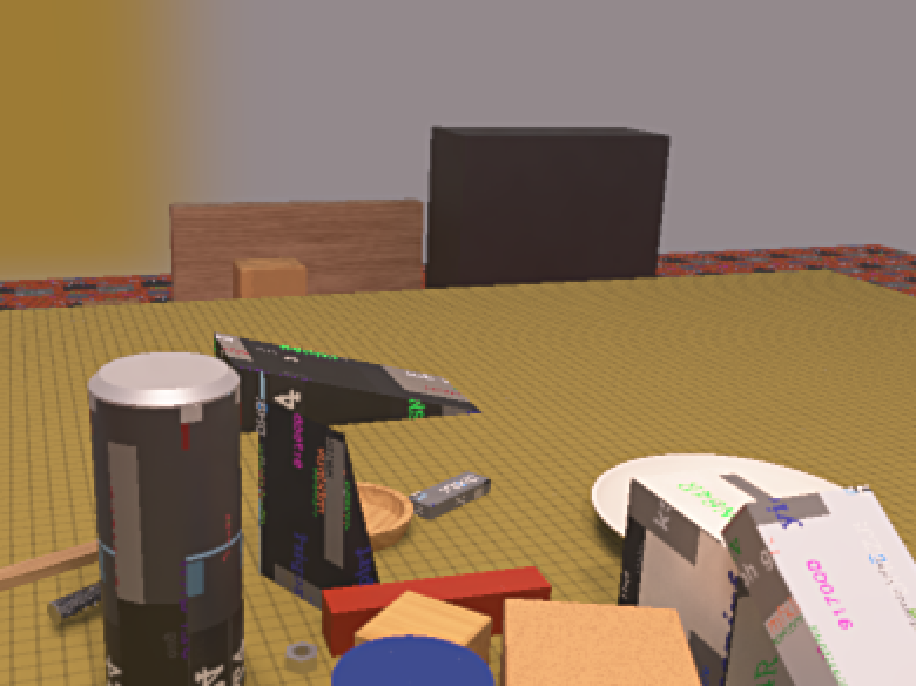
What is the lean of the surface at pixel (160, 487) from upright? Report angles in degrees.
0
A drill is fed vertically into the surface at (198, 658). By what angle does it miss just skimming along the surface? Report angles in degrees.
0
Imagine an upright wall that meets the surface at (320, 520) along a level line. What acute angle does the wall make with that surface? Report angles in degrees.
0
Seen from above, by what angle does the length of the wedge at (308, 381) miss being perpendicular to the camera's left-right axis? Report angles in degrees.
68
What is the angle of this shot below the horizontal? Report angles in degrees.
16
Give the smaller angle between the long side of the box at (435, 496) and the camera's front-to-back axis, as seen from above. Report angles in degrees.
39
